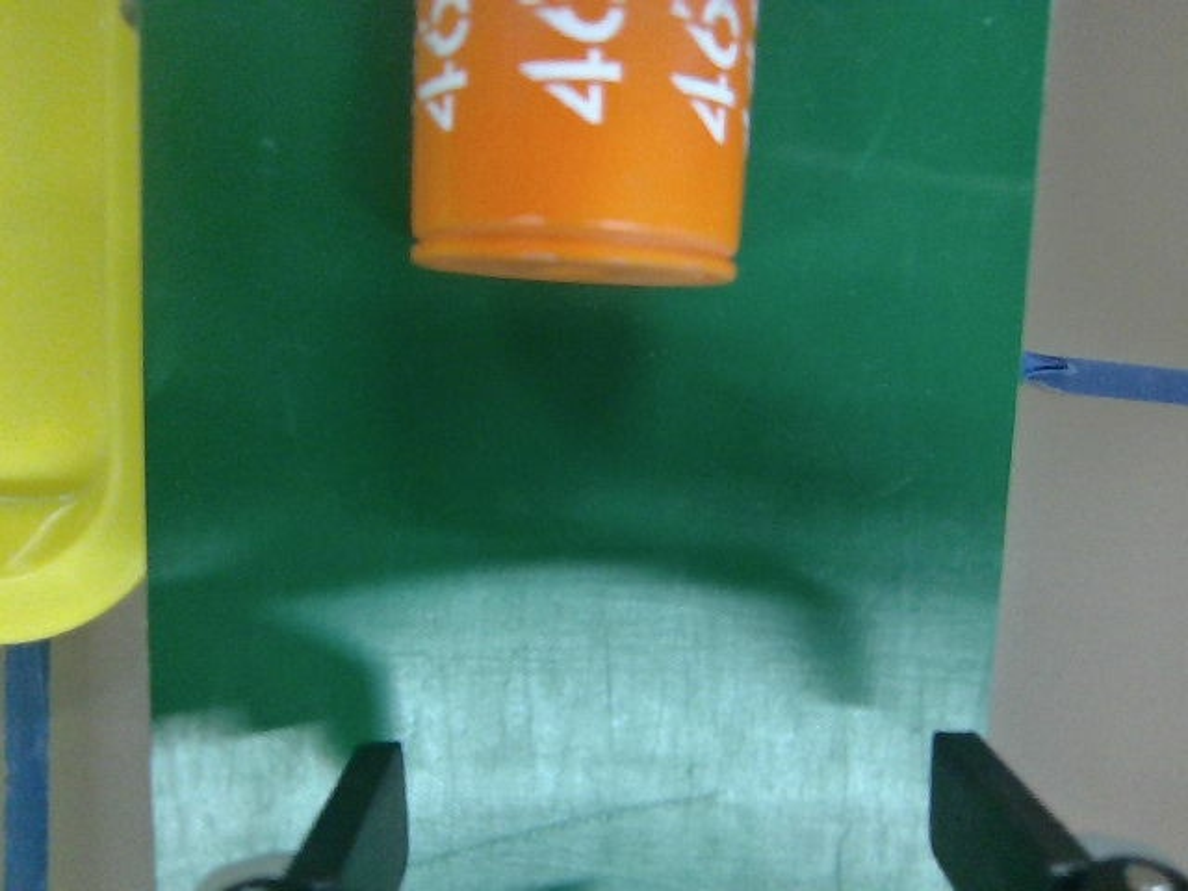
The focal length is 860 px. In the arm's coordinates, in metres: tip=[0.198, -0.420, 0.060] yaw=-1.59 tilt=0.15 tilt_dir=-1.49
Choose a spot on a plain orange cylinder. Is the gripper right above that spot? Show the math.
Plain orange cylinder: at (583, 125)
Where the gripper would land: (662, 762)
Gap right in the image ≈ -0.018 m
Gap up in the image ≈ 0.103 m
Image right, in the arm's axes = (cos(yaw), sin(yaw)) = (cos(-1.59), sin(-1.59)) = (-0.019, -1.000)
Image up, in the arm's axes = (-sin(yaw), cos(yaw)) = (1.000, -0.019)
Move = gap right × image right + gap up × image up = -0.018 × (-0.019, -1.000) + 0.103 × (1.000, -0.019) = (0.103, 0.016) m
Target = tip + move = (0.198, -0.420) + (0.103, 0.016) = (0.301, -0.404) m
Length of the move = √(0.103² + 0.016²) = 0.104 m
Lined up (within 0.02 m)? 0.104 ≥ 0.02, so no
